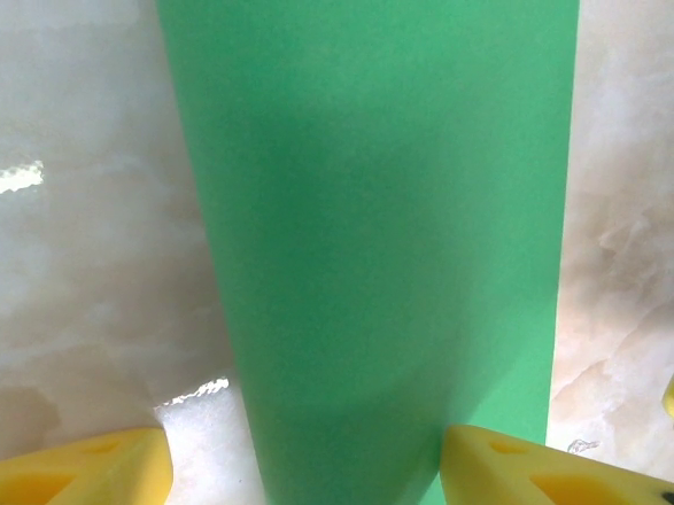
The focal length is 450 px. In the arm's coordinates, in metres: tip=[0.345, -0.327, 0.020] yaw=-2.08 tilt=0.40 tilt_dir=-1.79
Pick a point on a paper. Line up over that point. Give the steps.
Paper: at (387, 230)
Where the gripper would land: (299, 438)
Error right in the image: about 0.017 m
Error up in the image: about 0.044 m
Image right, in the arm's axes = (cos(yaw), sin(yaw)) = (cos(-2.08), sin(-2.08)) = (-0.487, -0.873)
Image up, in the arm's axes = (-sin(yaw), cos(yaw)) = (0.873, -0.487)
Move = error right * image right + error up * image up = 0.017 * (-0.487, -0.873) + 0.044 * (0.873, -0.487) = (0.030, -0.036) m
New position = tip + move = (0.345, -0.327) + (0.030, -0.036) = (0.375, -0.363) m
Distance to move = sqrt(0.030^2 + (-0.036)^2) = 0.047 m
Lined up to begin with (within 0.02 m)? 0.047 >= 0.02, so no
